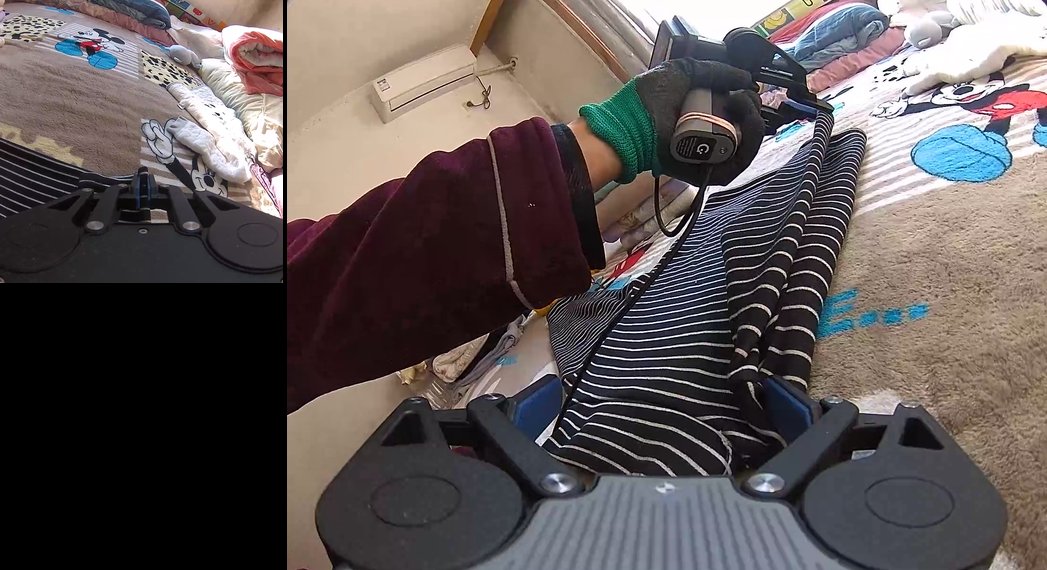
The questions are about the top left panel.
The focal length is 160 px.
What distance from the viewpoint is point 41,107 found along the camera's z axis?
0.205 metres

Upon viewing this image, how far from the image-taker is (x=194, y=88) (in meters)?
0.505

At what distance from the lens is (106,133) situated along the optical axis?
0.239 m

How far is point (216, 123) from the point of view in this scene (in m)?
0.375

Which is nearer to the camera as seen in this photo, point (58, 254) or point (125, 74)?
point (58, 254)

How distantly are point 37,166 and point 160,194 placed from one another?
138 millimetres

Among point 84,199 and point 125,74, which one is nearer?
point 84,199

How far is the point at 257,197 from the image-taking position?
34.6 centimetres

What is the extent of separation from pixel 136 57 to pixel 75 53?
0.215 m

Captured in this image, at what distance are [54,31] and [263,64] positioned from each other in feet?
2.586

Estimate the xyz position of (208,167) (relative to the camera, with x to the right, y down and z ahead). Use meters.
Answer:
(0.133, 0.053, 0.302)

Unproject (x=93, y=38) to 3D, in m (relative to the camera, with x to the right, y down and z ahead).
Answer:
(-0.171, -0.359, 0.465)

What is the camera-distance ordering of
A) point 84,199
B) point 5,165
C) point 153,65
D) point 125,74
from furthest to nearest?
point 153,65, point 125,74, point 5,165, point 84,199

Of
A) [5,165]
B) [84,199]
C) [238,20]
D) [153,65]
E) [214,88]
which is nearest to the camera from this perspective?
[84,199]

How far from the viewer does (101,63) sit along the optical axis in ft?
1.208

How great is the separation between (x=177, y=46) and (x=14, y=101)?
741 millimetres

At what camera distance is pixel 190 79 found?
2.050ft

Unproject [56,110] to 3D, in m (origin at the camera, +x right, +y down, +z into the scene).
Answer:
(-0.127, -0.045, 0.216)

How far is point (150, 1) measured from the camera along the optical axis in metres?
0.733

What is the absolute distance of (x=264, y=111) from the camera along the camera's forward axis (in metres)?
0.450

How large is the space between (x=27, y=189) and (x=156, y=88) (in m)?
0.368

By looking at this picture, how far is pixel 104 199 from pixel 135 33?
3.055 ft

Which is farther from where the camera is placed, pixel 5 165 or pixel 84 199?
pixel 5 165
